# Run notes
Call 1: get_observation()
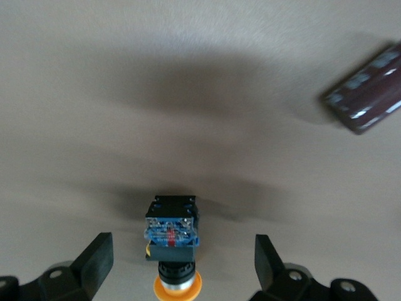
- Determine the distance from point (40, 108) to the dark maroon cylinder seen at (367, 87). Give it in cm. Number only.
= 20.6
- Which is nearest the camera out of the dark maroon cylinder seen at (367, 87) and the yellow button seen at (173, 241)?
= dark maroon cylinder
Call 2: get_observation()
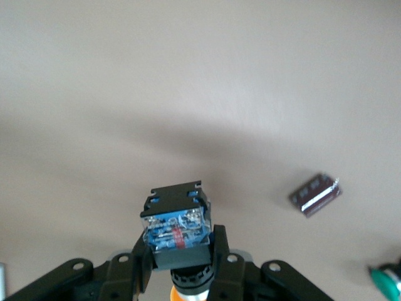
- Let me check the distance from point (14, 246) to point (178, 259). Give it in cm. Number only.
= 34.7
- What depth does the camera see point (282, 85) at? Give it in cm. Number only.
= 29.2
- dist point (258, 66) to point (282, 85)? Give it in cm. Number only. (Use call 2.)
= 3.7
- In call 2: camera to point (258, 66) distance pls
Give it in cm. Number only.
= 29.2
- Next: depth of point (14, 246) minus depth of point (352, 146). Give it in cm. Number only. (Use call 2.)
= 5.7
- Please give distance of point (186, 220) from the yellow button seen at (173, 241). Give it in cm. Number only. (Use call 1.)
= 2.0
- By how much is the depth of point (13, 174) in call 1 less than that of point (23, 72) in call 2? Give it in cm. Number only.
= 12.9
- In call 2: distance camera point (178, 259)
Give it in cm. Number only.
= 13.6
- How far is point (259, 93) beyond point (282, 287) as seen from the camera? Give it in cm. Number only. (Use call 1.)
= 5.9
